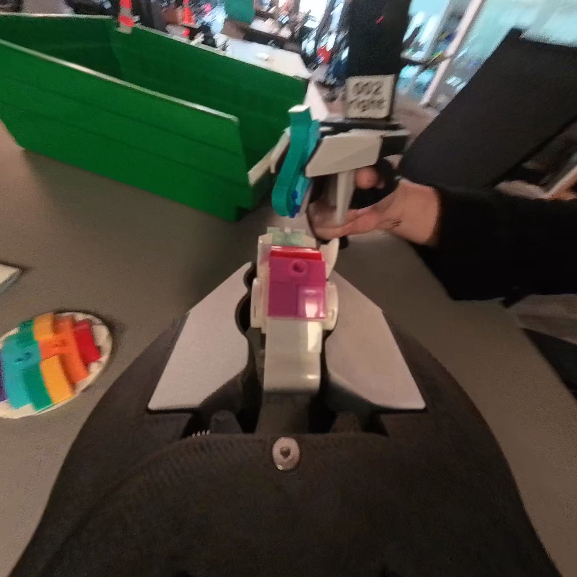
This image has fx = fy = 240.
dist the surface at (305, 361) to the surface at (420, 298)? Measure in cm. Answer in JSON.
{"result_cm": 22.4}
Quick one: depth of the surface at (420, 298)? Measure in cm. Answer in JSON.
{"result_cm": 24.9}
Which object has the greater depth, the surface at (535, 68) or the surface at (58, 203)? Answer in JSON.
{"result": "surface at (535, 68)"}
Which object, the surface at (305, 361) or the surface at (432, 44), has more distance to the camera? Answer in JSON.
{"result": "surface at (432, 44)"}
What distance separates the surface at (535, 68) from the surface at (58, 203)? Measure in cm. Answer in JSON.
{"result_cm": 95.5}
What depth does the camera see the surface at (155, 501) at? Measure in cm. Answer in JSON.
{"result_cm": 4.4}
